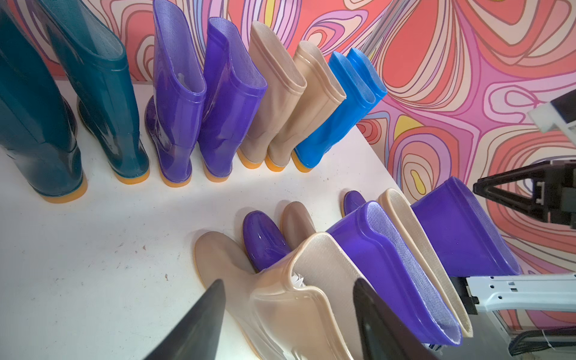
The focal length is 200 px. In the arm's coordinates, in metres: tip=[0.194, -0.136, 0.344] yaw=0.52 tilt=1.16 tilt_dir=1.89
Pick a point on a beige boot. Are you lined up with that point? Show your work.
Beige boot: pixel (321, 334)
Going straight down, the gripper lands at: (206, 325)
Error right in the image ≈ 0.071 m
Error up in the image ≈ -0.014 m
Image right, in the arm's axes = (cos(yaw), sin(yaw)) = (cos(0.52), sin(0.52)) = (0.868, 0.497)
Image up, in the arm's axes = (-sin(yaw), cos(yaw)) = (-0.497, 0.868)
Move = error right × image right + error up × image up = 0.071 × (0.868, 0.497) + (-0.014) × (-0.497, 0.868) = (0.069, 0.023) m
Target = tip + move = (0.194, -0.136) + (0.069, 0.023) = (0.263, -0.113) m
Length of the move = √(0.069² + 0.023²) = 0.073 m
Lined up (within 0.02 m)? 0.073 ≥ 0.02, so no
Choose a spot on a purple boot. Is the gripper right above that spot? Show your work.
Purple boot: pixel (237, 84)
Going straight down, the gripper lands at: (206, 325)
Error right in the image ≈ -0.047 m, after correcting for the viewing angle (in raw pixels, the point is right of the landing spot)
Error up in the image ≈ 0.239 m
Image right, in the arm's axes = (cos(yaw), sin(yaw)) = (cos(0.52), sin(0.52)) = (0.868, 0.497)
Image up, in the arm's axes = (-sin(yaw), cos(yaw)) = (-0.497, 0.868)
Move = error right × image right + error up × image up = -0.047 × (0.868, 0.497) + 0.239 × (-0.497, 0.868) = (-0.160, 0.184) m
Target = tip + move = (0.194, -0.136) + (-0.160, 0.184) = (0.034, 0.048) m
Length of the move = √((-0.160)² + 0.184²) = 0.244 m
Lined up (within 0.02 m)? 0.244 ≥ 0.02, so no
